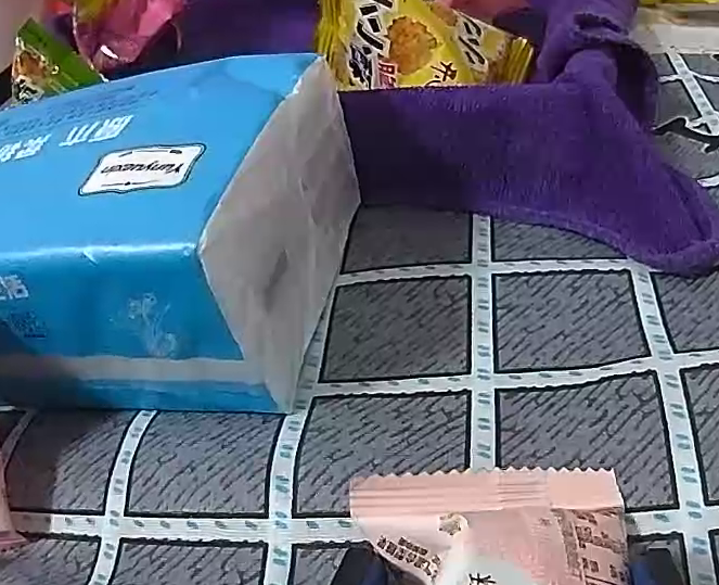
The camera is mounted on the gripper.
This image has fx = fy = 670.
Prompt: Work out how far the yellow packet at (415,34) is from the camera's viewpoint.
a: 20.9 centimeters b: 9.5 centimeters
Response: a

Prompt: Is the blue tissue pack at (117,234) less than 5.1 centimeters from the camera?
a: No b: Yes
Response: a

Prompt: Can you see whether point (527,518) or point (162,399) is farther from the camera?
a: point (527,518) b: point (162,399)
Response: b

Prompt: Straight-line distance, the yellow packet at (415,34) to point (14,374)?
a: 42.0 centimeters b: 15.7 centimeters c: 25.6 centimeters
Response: b

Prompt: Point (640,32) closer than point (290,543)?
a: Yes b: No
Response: b

